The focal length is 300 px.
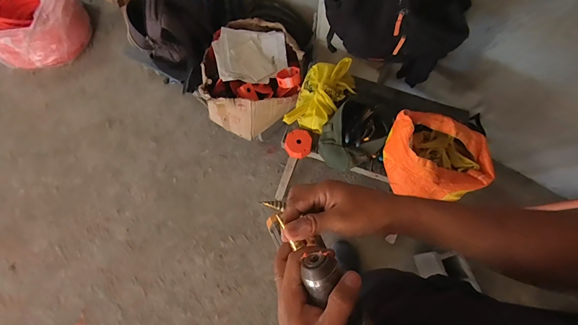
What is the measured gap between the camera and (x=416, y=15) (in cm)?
77.5

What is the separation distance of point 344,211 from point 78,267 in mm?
1565

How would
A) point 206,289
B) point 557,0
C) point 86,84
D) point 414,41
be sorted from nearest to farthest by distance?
1. point 414,41
2. point 557,0
3. point 206,289
4. point 86,84

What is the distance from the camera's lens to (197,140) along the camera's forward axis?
1.607m

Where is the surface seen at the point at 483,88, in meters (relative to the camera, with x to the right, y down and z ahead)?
(0.822, -0.316, 1.283)

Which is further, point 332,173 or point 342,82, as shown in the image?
point 332,173

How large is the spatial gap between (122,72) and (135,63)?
10.8cm

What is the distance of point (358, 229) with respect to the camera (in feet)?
1.059

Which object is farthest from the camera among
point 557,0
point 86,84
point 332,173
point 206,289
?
point 86,84

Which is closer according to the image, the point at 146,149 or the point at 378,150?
the point at 378,150

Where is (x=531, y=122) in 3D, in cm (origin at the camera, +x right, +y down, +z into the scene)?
(104.1, -17.2, 129.9)

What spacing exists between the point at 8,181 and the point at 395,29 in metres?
1.917

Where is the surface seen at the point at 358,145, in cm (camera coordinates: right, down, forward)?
(25.4, -6.2, 110.0)

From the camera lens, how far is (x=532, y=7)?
1.006m

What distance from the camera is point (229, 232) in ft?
4.810

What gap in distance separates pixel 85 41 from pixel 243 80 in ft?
3.913

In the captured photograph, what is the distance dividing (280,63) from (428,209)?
1.155 metres

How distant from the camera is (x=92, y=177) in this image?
5.130 feet

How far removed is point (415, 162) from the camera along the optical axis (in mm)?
941

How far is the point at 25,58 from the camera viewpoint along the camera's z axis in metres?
1.587

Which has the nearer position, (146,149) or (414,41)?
(414,41)

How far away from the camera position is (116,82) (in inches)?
68.90

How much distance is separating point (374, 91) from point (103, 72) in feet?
5.146
